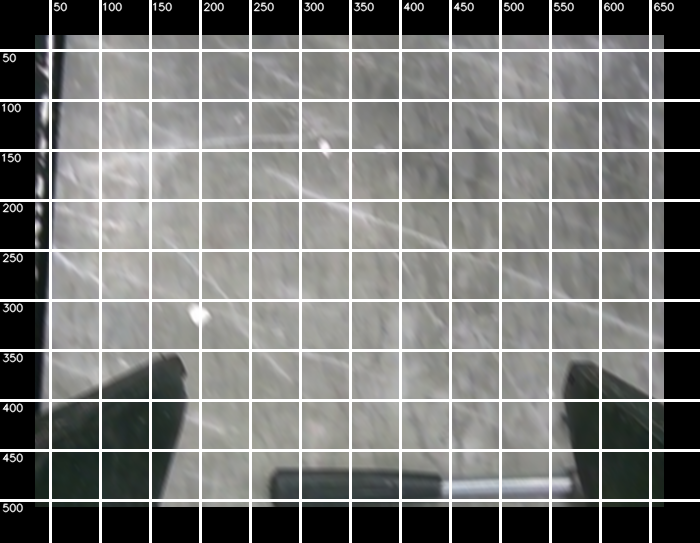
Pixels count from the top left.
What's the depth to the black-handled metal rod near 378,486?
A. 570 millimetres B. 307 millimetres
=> B
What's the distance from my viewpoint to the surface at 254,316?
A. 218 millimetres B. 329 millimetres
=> B
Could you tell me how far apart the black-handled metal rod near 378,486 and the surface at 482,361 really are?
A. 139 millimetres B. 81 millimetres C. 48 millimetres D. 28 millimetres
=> B
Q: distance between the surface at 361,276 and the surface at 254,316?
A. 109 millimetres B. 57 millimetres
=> B
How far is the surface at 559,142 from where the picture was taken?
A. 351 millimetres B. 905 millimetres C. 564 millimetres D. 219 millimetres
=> A
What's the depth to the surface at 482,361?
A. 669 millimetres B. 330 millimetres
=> B
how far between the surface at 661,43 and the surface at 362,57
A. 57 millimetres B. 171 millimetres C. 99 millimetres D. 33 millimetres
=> B
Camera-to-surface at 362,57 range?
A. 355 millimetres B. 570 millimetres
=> A
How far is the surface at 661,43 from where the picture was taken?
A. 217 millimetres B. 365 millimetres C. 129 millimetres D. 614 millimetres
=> B
